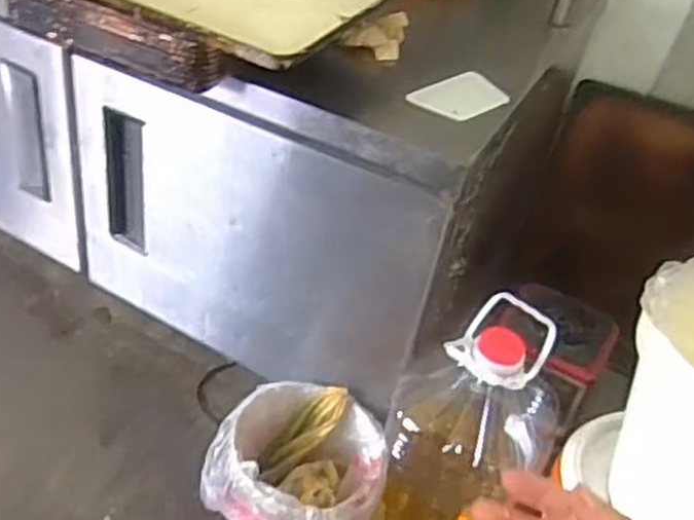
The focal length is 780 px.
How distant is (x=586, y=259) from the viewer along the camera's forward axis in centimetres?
193.3

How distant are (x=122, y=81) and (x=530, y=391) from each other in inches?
34.38

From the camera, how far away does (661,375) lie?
1118 mm

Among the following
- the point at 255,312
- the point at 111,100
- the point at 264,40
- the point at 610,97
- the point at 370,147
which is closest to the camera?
the point at 264,40

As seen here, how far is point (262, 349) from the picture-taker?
1.59 meters

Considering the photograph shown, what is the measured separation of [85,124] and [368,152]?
619 mm

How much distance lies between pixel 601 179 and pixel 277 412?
0.90 meters

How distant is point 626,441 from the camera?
123.1 centimetres

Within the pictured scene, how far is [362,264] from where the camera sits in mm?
1339

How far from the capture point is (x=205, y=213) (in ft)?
4.79

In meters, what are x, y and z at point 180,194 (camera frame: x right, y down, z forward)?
(-0.316, -0.124, 1.454)

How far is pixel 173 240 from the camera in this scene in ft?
5.02

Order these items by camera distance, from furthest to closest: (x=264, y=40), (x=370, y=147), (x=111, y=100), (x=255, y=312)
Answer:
(x=255, y=312), (x=111, y=100), (x=370, y=147), (x=264, y=40)

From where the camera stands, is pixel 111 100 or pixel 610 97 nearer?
pixel 111 100

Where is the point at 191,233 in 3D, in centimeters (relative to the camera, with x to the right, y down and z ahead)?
(-30.2, -5.1, 149.7)

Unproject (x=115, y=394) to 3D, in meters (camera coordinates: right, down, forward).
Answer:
(-0.519, 0.303, 1.712)

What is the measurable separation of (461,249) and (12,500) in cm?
97.7

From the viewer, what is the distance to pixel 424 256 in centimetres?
123.5

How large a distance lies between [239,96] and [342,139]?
20.0cm

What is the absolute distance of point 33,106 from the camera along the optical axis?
59.53 inches

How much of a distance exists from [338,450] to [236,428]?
22.1 cm

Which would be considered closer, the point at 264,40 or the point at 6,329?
the point at 264,40

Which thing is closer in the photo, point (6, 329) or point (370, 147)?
point (370, 147)
